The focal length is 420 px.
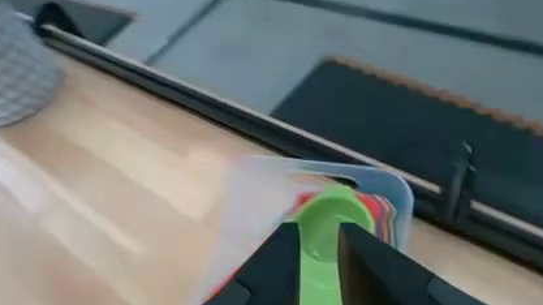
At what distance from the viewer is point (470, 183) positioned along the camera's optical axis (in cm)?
32.0

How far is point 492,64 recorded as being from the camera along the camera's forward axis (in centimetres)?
141.8

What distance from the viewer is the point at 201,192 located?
1.373ft

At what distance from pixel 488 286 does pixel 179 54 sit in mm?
1696

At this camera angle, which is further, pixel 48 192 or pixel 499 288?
pixel 48 192

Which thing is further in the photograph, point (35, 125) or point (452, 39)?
point (452, 39)

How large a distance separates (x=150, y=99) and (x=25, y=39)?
0.573 feet

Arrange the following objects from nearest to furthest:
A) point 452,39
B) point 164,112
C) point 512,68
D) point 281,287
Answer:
point 281,287 < point 164,112 < point 512,68 < point 452,39

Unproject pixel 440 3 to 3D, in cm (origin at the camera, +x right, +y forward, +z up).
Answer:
(65.8, 166.1, 57.7)

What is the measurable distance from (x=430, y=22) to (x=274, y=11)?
2.133ft

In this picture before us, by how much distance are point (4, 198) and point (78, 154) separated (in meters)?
0.094

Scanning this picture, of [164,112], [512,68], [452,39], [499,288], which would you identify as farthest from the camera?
[452,39]

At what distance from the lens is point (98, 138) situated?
1.650ft

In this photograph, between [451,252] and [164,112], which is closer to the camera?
[451,252]

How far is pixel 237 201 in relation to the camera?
39.0cm

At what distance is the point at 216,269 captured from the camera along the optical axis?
0.363 m

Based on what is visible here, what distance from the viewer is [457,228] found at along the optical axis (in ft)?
1.052

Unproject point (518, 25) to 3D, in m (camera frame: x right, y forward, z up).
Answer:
(0.880, 1.506, 0.451)

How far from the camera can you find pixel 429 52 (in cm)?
151.0

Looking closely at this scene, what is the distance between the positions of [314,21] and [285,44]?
0.556 feet

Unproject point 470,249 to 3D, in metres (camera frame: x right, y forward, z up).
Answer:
(0.155, 0.321, -0.075)

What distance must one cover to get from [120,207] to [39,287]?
102mm

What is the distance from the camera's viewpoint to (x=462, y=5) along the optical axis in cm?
163.1
